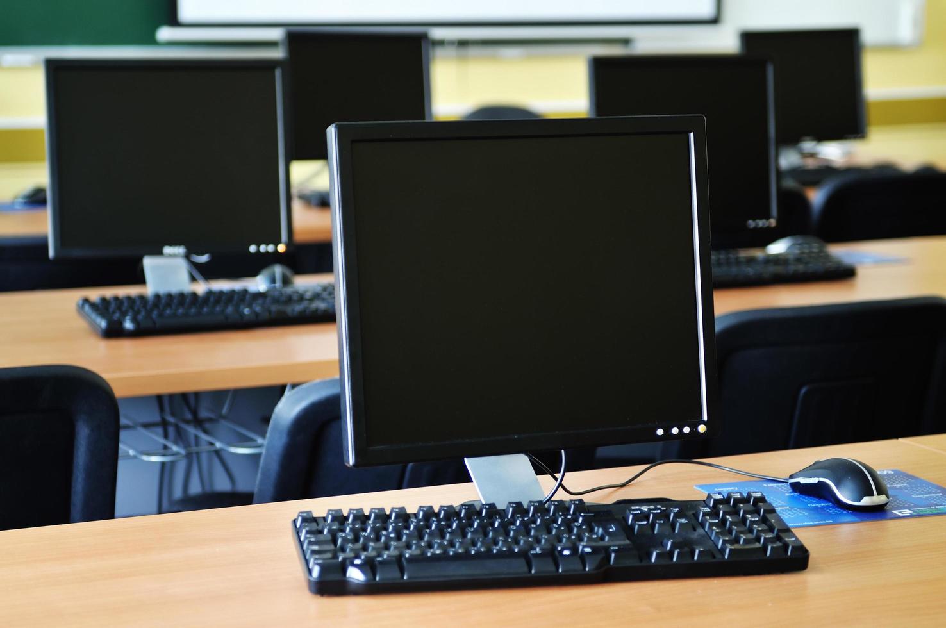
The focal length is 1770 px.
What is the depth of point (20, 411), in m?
1.797
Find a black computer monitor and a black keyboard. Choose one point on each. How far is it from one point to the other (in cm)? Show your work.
Black computer monitor: at (522, 284), depth ≈ 161.0 cm
Black keyboard: at (542, 542), depth ≈ 149.7 cm
Difference across the image ≈ 22.0 cm
Depth difference = 161.0 − 149.7 = 11.3 cm
Straight-line distance = √(difference across the image² + depth difference²) = √(22.0² + 11.3²) = 24.7 cm
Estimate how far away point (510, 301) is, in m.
1.606
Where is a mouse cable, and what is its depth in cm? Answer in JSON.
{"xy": [645, 471], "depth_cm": 175.3}
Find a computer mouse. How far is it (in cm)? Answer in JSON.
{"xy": [842, 483], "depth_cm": 165.0}
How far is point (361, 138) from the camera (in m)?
1.556
